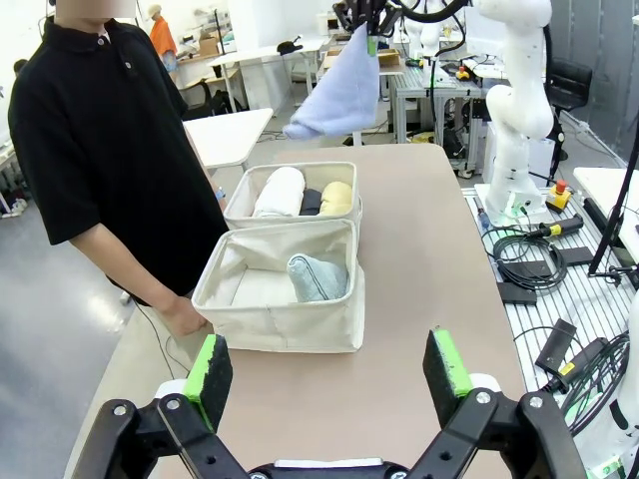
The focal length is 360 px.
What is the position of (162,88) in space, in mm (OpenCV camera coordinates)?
(-324, -324, 658)

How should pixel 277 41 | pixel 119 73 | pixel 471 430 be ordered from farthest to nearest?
pixel 277 41
pixel 119 73
pixel 471 430

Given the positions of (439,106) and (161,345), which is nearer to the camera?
(161,345)

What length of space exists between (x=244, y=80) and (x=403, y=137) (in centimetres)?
210.4

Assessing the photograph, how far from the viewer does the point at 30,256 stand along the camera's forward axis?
260.6 centimetres

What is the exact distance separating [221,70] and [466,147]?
98.88 inches

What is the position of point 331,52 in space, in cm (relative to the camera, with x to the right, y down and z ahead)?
(9.5, -131.5, 224.9)

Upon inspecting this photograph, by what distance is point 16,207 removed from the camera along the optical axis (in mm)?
3321

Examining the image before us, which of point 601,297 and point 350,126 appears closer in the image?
point 350,126

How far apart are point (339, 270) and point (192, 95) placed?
337.6 cm

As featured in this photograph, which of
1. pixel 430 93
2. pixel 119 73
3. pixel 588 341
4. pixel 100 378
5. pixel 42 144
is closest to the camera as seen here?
pixel 42 144

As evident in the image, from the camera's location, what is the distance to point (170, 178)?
2.363 feet

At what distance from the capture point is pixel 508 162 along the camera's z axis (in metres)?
0.96

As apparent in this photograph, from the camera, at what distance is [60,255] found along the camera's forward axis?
2543 mm

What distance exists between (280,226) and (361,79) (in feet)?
1.07

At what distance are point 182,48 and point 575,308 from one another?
14.649 ft

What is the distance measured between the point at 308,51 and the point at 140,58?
8.185 feet

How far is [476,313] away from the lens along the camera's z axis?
25.35 inches

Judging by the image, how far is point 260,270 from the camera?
0.80 meters

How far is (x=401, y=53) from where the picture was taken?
8.406 ft

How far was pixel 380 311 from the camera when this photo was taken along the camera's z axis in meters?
0.68

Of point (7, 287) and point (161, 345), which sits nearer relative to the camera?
point (161, 345)

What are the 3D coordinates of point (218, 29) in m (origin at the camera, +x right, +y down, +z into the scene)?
(-1.113, -2.391, 3.440)
